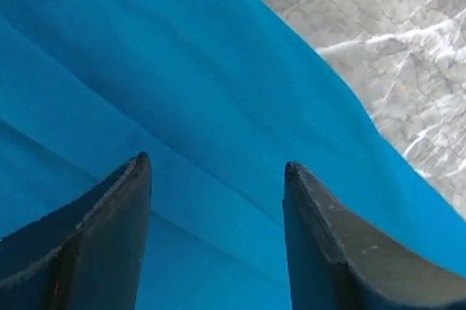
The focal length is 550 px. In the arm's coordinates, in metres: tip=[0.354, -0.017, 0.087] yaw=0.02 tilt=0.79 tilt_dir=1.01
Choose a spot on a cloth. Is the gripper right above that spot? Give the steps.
Cloth: at (20, 25)
Going straight down, the gripper lands at: (133, 113)
Offset right in the picture ≈ -0.037 m
Offset up in the picture ≈ 0.035 m
Picture right, in the arm's axes = (cos(yaw), sin(yaw)) = (cos(0.02), sin(0.02)) = (1.000, 0.020)
Picture up, in the arm's axes = (-sin(yaw), cos(yaw)) = (-0.020, 1.000)
Move = offset right × picture right + offset up × picture up = -0.037 × (1.000, 0.020) + 0.035 × (-0.020, 1.000) = (-0.038, 0.034) m
New position = tip + move = (0.354, -0.017) + (-0.038, 0.034) = (0.316, 0.017) m
Distance to move = √((-0.038)² + 0.034²) = 0.051 m
Lined up (within 0.02 m)? 0.051 ≥ 0.02, so no
